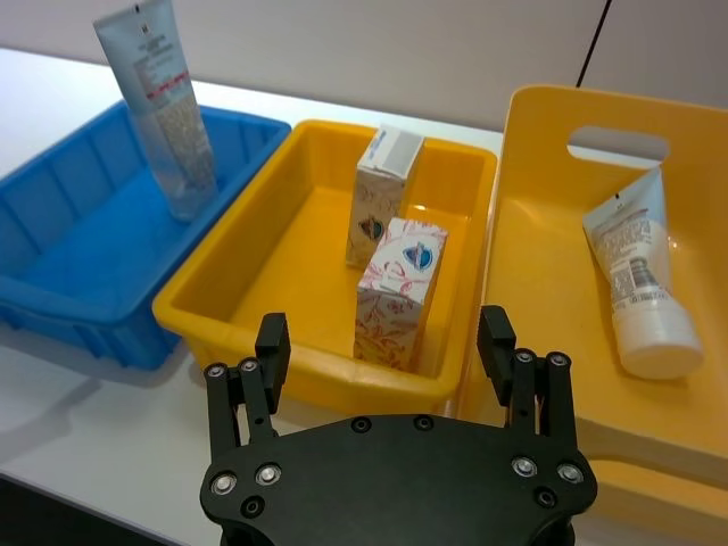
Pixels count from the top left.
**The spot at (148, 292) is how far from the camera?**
27.1 cm

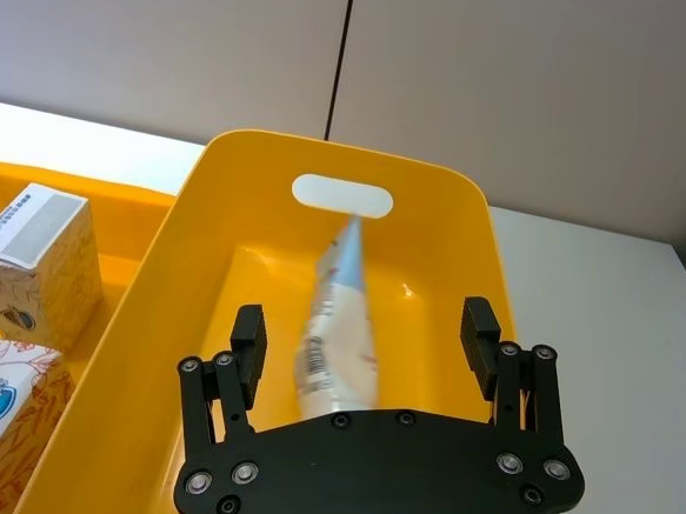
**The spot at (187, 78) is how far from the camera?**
43.8 cm

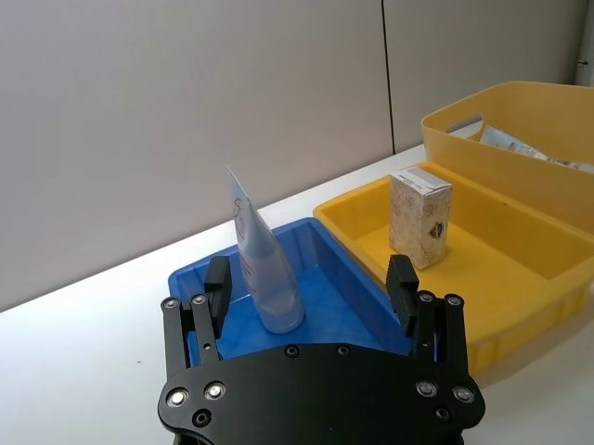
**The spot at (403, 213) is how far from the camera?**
40.5 cm

